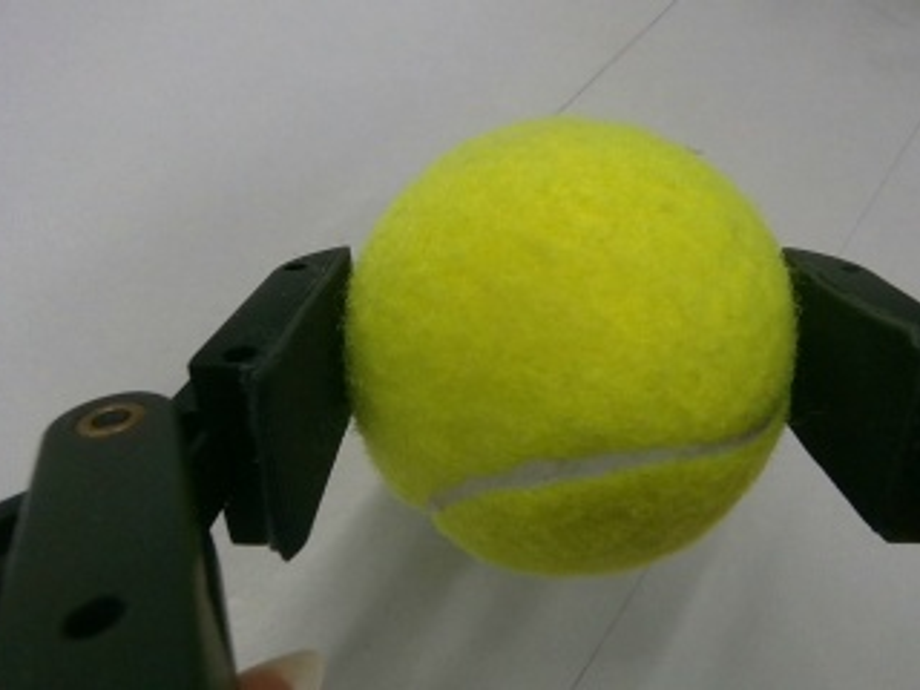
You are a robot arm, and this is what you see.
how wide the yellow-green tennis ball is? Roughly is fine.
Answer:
Approx. 6 cm.
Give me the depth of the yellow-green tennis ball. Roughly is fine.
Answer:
Approx. 8 cm.
